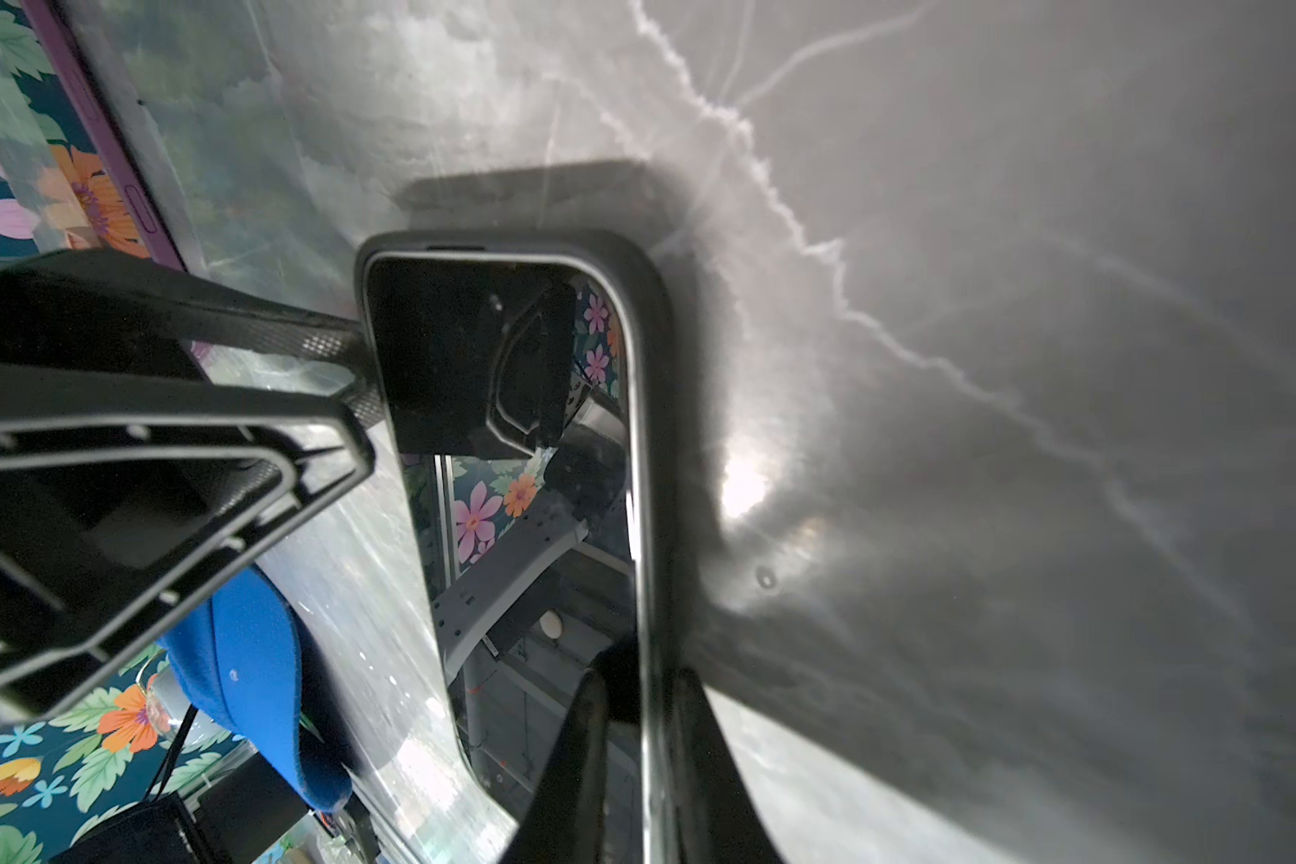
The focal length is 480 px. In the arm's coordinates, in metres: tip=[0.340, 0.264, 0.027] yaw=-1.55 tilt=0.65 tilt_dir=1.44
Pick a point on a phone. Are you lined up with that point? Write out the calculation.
Phone: pixel (515, 328)
Where the gripper would land if lowered straight down: (629, 694)
Error right in the picture ≈ -0.030 m
Error up in the picture ≈ 0.063 m
Picture right, in the arm's axes = (cos(yaw), sin(yaw)) = (cos(-1.55), sin(-1.55)) = (0.021, -1.000)
Picture up, in the arm's axes = (-sin(yaw), cos(yaw)) = (1.000, 0.021)
Move = error right × picture right + error up × picture up = -0.030 × (0.021, -1.000) + 0.063 × (1.000, 0.021) = (0.062, 0.031) m
Target = tip + move = (0.340, 0.264) + (0.062, 0.031) = (0.402, 0.295) m
Distance to move = √(0.062² + 0.031²) = 0.069 m
Lined up (within 0.02 m)? 0.069 ≥ 0.02, so no
